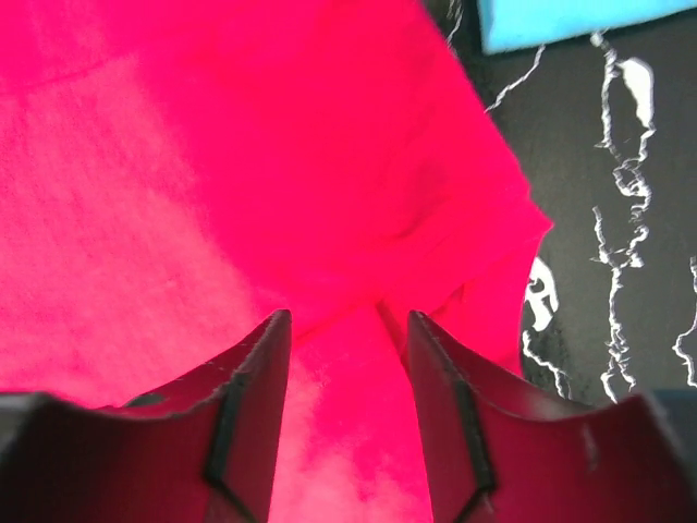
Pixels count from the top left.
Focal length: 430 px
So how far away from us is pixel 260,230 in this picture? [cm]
18.5 centimetres.
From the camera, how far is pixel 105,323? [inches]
8.0 inches.
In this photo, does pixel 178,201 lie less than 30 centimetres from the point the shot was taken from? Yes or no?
Yes.
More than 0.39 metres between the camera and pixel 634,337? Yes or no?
No.
